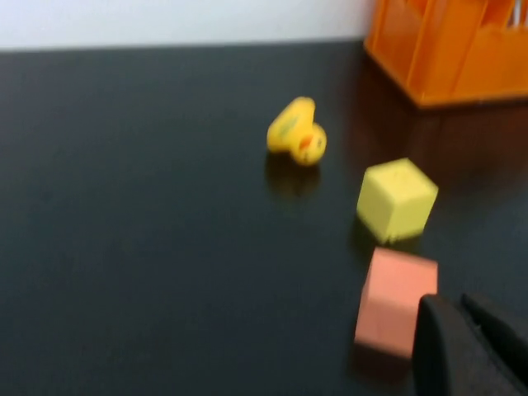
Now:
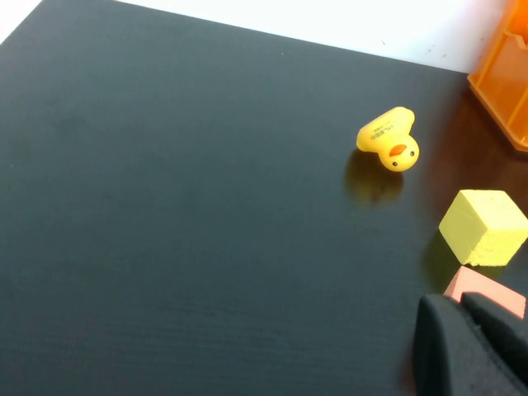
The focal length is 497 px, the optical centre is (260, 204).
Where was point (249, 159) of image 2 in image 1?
[168, 188]
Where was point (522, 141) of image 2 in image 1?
[423, 97]
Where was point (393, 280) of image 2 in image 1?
[324, 273]
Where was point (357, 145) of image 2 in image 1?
[268, 147]
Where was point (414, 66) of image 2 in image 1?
[313, 42]
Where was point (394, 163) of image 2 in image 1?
[305, 158]
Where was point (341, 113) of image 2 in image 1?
[249, 113]
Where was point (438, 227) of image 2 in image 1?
[356, 209]
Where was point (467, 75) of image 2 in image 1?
[363, 40]
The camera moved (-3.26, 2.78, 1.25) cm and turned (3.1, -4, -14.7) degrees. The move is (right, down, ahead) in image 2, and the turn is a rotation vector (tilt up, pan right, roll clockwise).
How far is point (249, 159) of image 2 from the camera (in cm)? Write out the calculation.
Match in image 1: (168, 188)
Lens distortion: small
Corrected for the turn = (168, 188) rotated by (-3.1, 4, 14.7) degrees = (207, 196)
Disparity in x = 207 - 249 = -42 px
Pixels from centre = 207 - 260 = -53 px
Depth = (focal length × move right - pixels from centre × move ahead) / disparity = (497 × (-3.26) - (-53) × 1.25) / (-42) = (-1620.22 - (-66.25)) / (-42) = -1553.97 / (-42) = 37.0 cm
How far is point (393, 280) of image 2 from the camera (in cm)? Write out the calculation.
Match in image 1: (324, 273)
Lens distortion: small
Corrected for the turn = (324, 273) rotated by (-3.1, 4, 14.7) degrees = (336, 320)
Disparity in x = 336 - 393 = -57 px
Pixels from centre = 336 - 260 = 76 px
Depth = (focal length × move right - pixels from centre × move ahead) / disparity = (497 × (-3.26) - 76 × 1.25) / (-57) = (-1620.22 - 95) / (-57) = -1715.22 / (-57) = 30.1 cm
